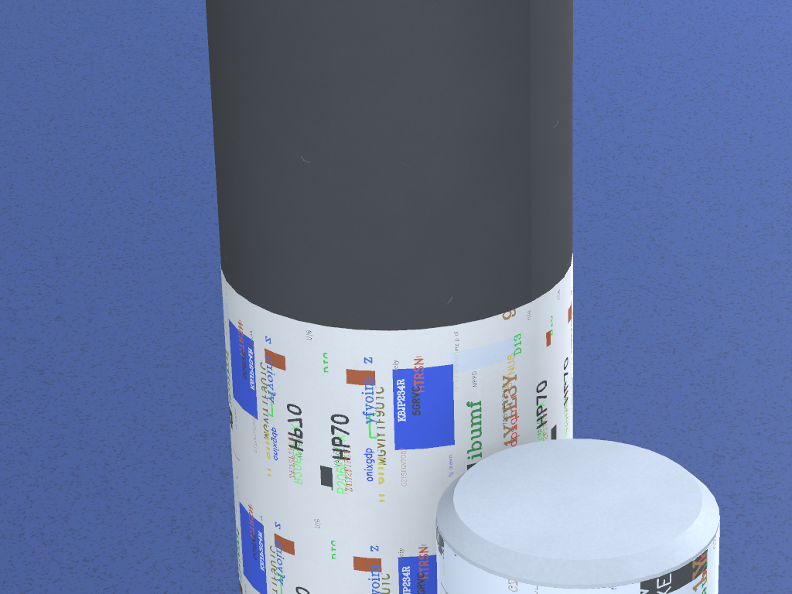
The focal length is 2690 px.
depth of the spot at pixel (429, 169)
61.8 centimeters.
distance camera the spot at pixel (256, 514)
67.8 centimeters.
What is the distance between the camera and the spot at pixel (220, 380)?
Approximately 96.1 centimeters.
what's the real distance the spot at pixel (123, 351) to the spot at pixel (256, 514)
roughly 31.5 centimeters
The spot at pixel (2, 398): more than 60 centimeters from the lens or not? Yes or no?
Yes
Depth to the spot at pixel (395, 521), please.
I'd say 65.6 centimeters.
Which has the lower depth value, the spot at pixel (123, 351) or the spot at pixel (575, 116)?
I'd say the spot at pixel (123, 351).
